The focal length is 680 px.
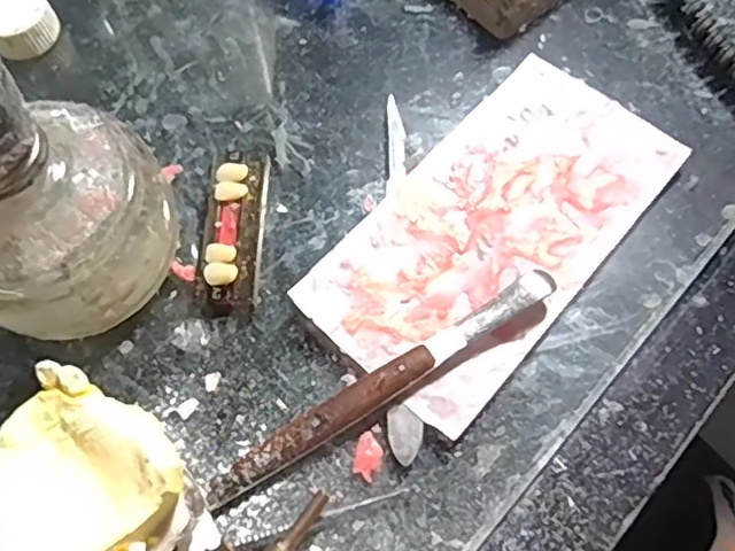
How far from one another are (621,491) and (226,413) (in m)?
0.133

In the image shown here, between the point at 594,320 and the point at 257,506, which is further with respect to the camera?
the point at 594,320

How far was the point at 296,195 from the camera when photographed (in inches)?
10.29

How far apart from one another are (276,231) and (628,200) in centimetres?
13.2

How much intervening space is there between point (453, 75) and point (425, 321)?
4.33 inches

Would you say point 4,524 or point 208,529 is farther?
point 208,529

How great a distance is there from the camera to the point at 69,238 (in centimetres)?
20.3

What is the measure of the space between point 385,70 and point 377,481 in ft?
0.542

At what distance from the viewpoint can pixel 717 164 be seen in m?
0.265

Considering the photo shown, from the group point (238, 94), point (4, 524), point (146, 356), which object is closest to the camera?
point (4, 524)

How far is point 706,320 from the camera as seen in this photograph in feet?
0.802

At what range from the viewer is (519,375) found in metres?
0.234

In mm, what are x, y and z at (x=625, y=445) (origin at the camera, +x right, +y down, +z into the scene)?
(86, 57, 228)

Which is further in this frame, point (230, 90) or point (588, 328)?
point (230, 90)

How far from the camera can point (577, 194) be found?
257mm

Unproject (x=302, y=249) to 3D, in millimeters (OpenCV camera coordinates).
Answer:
(-24, -10, 252)

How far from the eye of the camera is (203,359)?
23.6 cm

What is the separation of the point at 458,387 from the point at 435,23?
0.159 metres

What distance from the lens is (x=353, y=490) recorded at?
21.9 cm

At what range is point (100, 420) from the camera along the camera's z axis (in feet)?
0.663

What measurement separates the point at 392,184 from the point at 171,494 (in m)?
0.135

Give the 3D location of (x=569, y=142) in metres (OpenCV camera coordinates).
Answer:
(0.078, -0.051, 0.265)

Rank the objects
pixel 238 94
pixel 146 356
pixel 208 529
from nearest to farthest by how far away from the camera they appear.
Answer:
pixel 208 529 → pixel 146 356 → pixel 238 94
